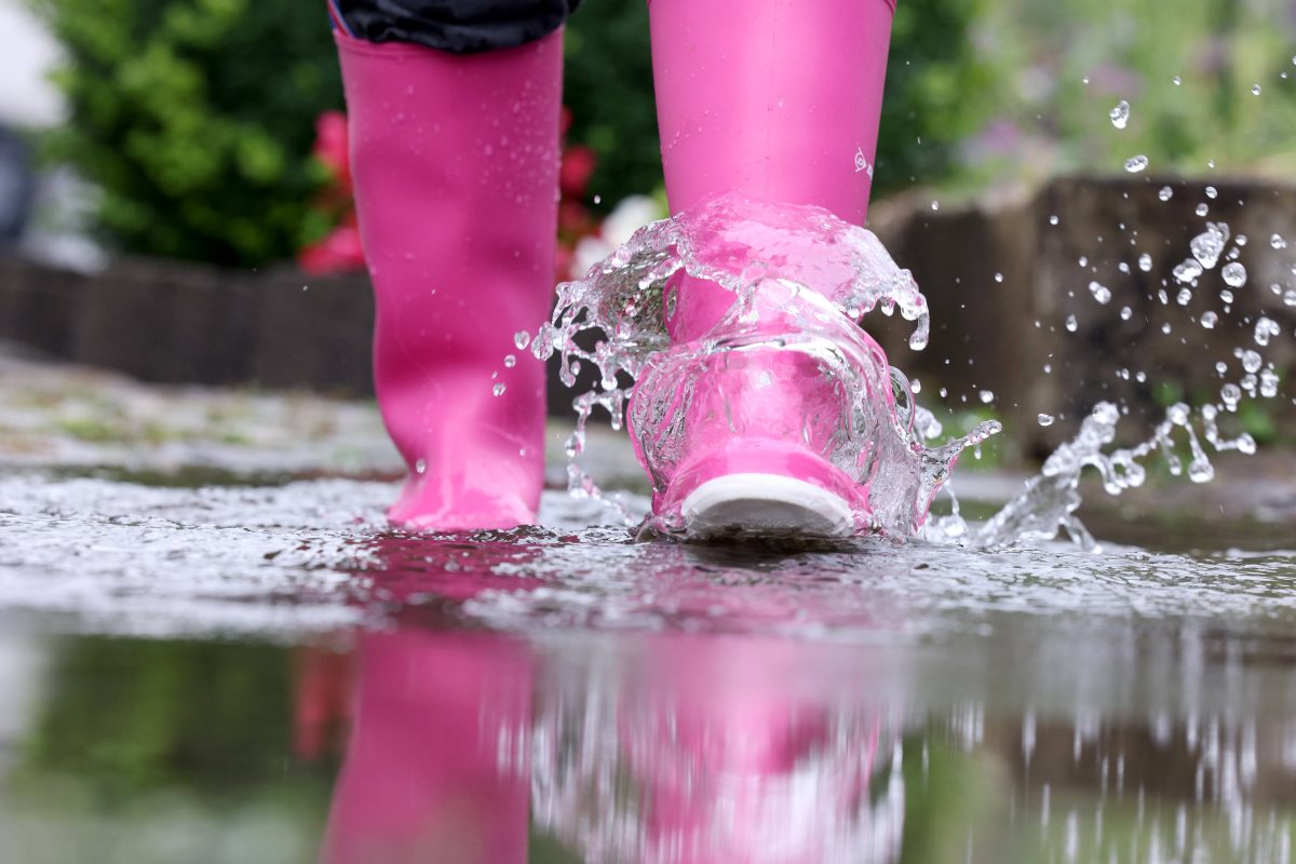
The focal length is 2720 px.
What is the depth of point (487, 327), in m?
1.54
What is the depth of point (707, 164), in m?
1.36
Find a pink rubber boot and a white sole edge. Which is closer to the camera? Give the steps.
Pink rubber boot: pixel (456, 265), depth: about 152.9 cm
White sole edge: pixel (765, 508), depth: about 124.6 cm
Comparison: 124.6 < 152.9
Closer: white sole edge
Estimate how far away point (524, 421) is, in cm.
154.3
